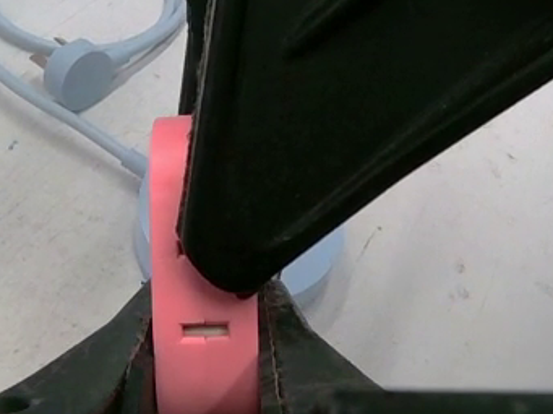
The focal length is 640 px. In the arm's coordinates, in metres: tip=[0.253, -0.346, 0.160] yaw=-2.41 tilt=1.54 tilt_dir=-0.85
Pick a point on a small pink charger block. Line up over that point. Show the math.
Small pink charger block: at (203, 327)
Where the gripper would land: (221, 292)
Offset right in the image ≈ -0.008 m
Offset up in the image ≈ -0.030 m
Image right, in the arm's axes = (cos(yaw), sin(yaw)) = (cos(-2.41), sin(-2.41)) = (-0.744, -0.668)
Image up, in the arm's axes = (-sin(yaw), cos(yaw)) = (0.668, -0.744)
Move = offset right * image right + offset up * image up = -0.008 * (-0.744, -0.668) + (-0.030) * (0.668, -0.744) = (-0.014, 0.028) m
Target = tip + move = (0.253, -0.346) + (-0.014, 0.028) = (0.239, -0.318) m
Length of the move = sqrt((-0.014)^2 + 0.028^2) = 0.031 m
Lined up before moving (within 0.02 m)? 0.031 >= 0.02, so no
